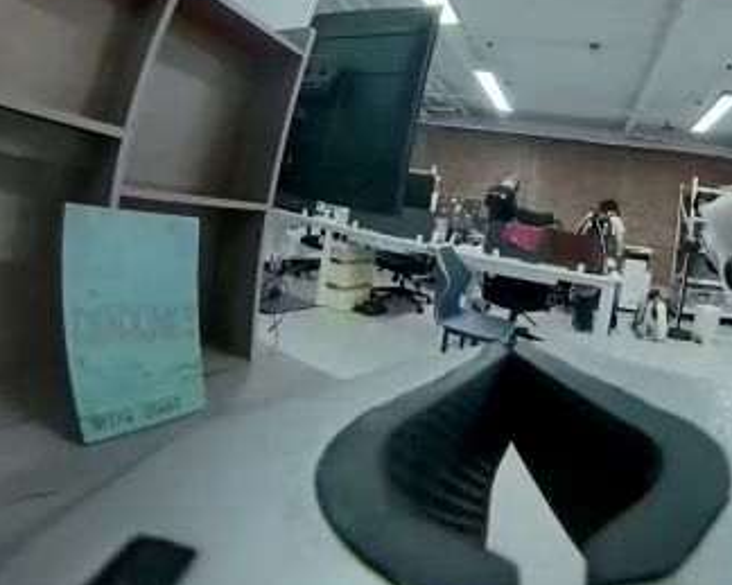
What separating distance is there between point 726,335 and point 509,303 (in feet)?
10.180

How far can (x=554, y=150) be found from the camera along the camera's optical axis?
12.672 ft

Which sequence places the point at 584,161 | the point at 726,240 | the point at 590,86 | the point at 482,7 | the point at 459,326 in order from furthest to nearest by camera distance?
the point at 584,161 → the point at 590,86 → the point at 482,7 → the point at 459,326 → the point at 726,240

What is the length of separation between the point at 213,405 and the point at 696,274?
511.9 centimetres

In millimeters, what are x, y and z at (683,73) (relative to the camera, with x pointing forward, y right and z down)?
(1892, 3049, -2042)

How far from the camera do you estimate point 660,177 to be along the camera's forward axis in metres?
3.223

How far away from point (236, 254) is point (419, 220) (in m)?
2.131

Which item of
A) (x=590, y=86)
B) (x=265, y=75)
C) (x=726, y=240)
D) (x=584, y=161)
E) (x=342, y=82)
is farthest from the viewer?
(x=584, y=161)

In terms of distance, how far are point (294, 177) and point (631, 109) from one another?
4.232m

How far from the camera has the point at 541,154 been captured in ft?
13.008

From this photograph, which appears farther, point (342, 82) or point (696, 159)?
point (696, 159)

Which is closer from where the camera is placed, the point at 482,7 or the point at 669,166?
the point at 482,7

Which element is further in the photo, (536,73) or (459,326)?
(536,73)

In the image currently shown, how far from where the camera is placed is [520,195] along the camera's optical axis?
4.224 meters

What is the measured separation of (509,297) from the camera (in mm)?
2560

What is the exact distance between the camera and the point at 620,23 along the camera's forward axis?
1656 mm

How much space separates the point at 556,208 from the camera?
401.6 cm

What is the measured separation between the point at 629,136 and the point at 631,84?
0.951 m

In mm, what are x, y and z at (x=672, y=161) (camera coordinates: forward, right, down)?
(3092, 4010, -1538)

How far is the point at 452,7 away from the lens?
1765 millimetres

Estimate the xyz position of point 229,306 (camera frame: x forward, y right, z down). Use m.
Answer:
(0.698, -0.257, 0.032)

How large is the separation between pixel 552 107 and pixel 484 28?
1564mm

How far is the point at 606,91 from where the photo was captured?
2856mm
